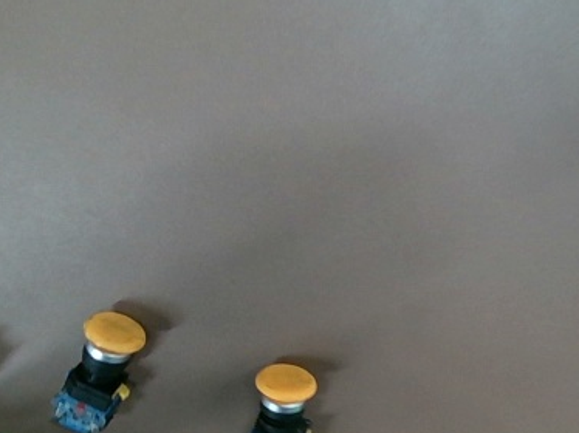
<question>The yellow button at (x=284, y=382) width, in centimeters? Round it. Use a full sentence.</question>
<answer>To fit around the yellow button at (x=284, y=382), the fingers should spread 4 centimeters.</answer>
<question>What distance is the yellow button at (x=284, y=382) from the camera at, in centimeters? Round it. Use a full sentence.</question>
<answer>The yellow button at (x=284, y=382) appears at a camera distance of 38 centimeters.</answer>
